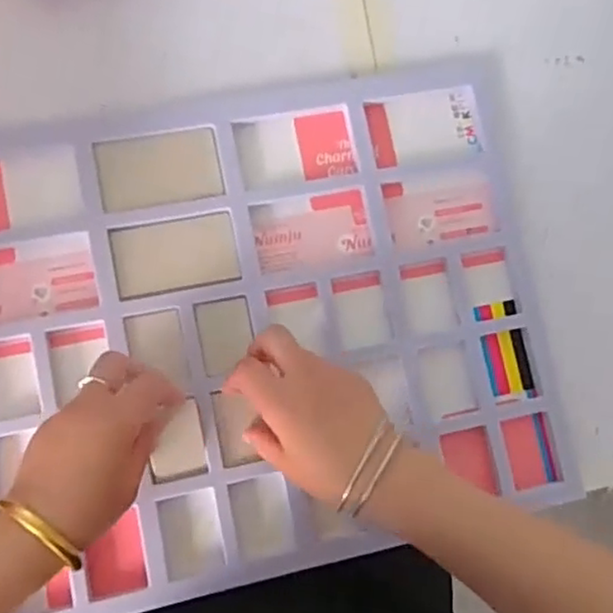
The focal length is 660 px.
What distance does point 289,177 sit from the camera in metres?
0.51

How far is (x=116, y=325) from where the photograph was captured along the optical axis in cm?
47.4

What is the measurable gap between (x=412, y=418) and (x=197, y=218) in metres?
0.22

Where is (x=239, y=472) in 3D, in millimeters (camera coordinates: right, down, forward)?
(-48, 118, 473)

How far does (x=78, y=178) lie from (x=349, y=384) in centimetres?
24.7

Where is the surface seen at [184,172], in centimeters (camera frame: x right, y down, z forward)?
(-9.1, -10.0, 49.4)

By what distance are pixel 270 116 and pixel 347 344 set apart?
18.5 cm

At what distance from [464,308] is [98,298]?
0.27 metres

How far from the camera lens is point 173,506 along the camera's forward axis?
464mm

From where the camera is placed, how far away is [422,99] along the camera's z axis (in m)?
0.53

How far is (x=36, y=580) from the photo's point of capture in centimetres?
36.1

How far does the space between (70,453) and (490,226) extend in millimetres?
349

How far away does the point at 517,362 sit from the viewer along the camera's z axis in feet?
1.71

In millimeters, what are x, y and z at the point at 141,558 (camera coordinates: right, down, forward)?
(-113, 174, 457)

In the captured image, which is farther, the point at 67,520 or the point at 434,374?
the point at 434,374

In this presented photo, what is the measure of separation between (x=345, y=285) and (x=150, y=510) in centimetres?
21.3

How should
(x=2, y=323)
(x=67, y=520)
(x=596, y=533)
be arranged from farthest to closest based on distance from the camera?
(x=596, y=533)
(x=2, y=323)
(x=67, y=520)

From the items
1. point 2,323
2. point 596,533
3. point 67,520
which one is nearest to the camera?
point 67,520

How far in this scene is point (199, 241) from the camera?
1.621 feet

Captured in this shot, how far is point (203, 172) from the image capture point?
0.49 meters

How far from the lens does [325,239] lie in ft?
1.68

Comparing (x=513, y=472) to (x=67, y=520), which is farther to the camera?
(x=513, y=472)

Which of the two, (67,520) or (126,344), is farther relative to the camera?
(126,344)
